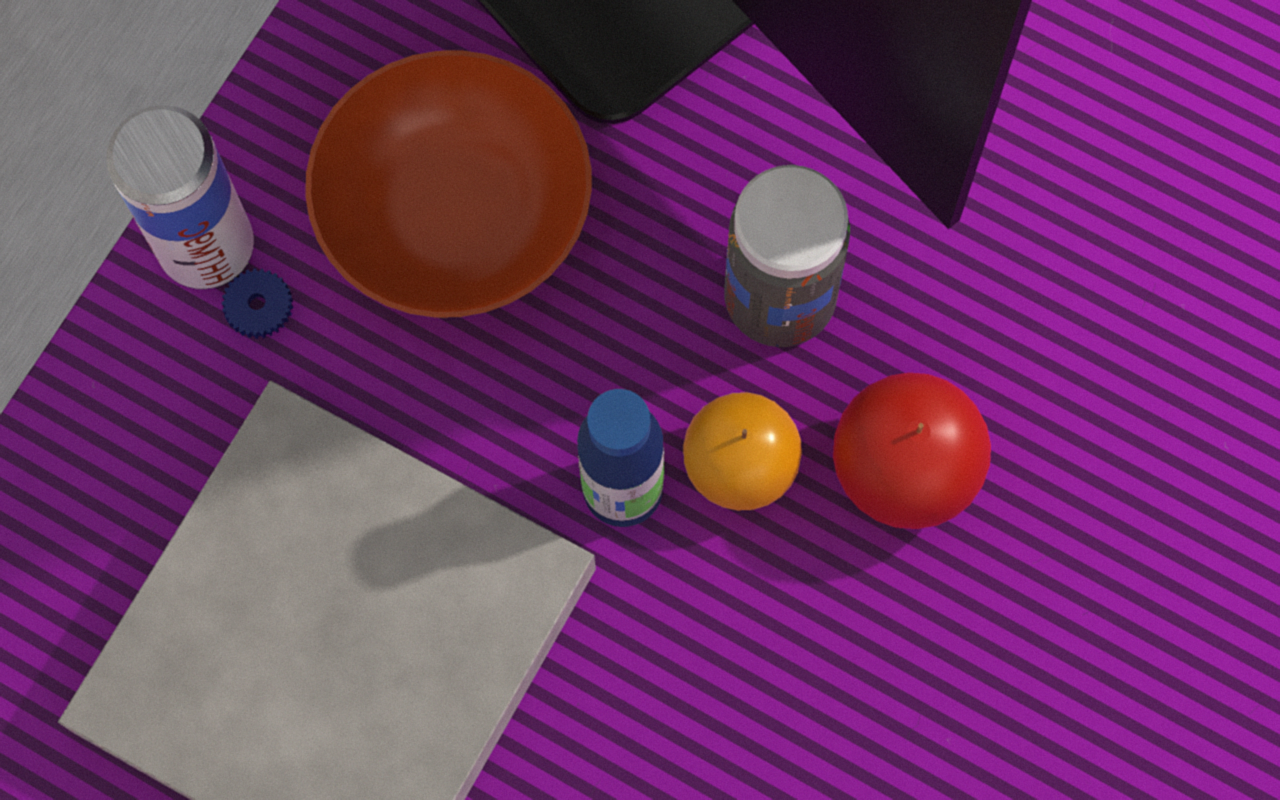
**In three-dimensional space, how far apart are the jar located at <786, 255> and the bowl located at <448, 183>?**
approx. 0.23m

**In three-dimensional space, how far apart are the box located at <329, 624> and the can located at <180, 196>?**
approx. 0.23m

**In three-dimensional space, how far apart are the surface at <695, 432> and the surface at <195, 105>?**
approx. 1.09m

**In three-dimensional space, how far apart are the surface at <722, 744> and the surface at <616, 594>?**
approx. 0.10m

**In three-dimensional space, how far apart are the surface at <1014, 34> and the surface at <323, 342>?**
approx. 0.46m

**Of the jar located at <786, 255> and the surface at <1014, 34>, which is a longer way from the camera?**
the jar located at <786, 255>

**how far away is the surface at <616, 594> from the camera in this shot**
approx. 1.29m

